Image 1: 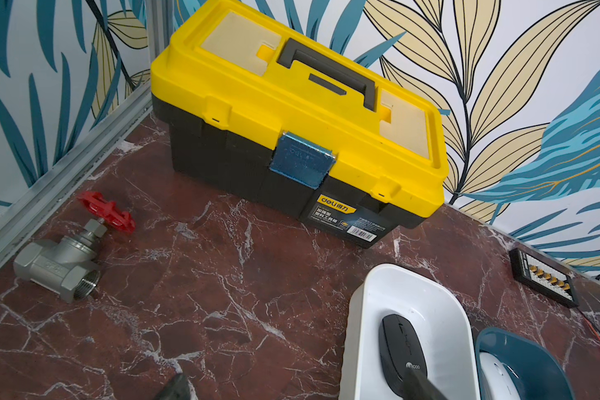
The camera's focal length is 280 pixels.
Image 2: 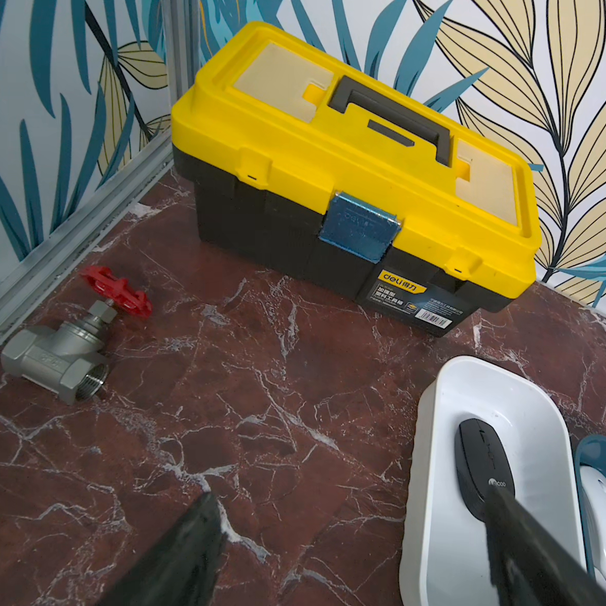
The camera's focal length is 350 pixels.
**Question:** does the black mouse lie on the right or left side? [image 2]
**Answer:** Right.

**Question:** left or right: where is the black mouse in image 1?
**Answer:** Right.

